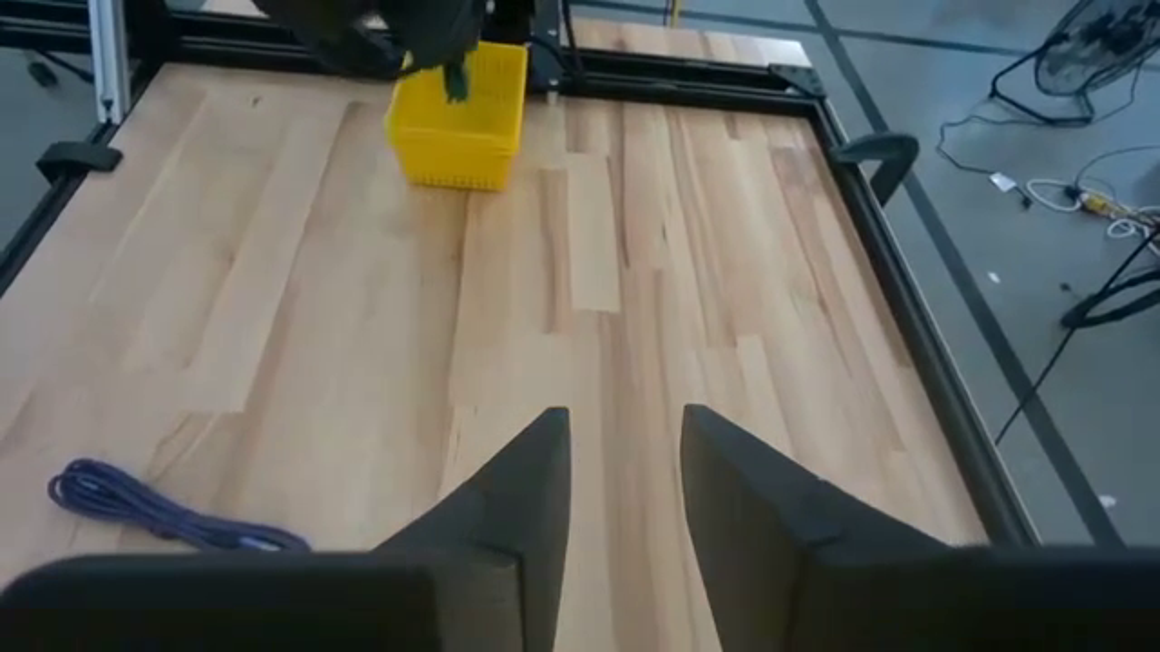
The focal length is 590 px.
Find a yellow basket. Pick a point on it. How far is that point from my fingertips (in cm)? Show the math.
Where the fingertips would meet: at (632, 430), depth ≈ 10.9 cm
Yellow basket: at (454, 138), depth ≈ 49.8 cm
Ahead = object depth - fingertip depth = 49.8 - 10.9 = 38.9 cm
Right of the fingertips ≈ -11.3 cm
Down from the fingertips ≈ -18.1 cm
Total distance = √(ahead² + right² + down²) = √(38.9² + (-11.3)² + (-18.1)²) = 44.4 cm
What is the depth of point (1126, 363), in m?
1.71
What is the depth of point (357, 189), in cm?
54.3
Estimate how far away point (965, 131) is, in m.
2.36
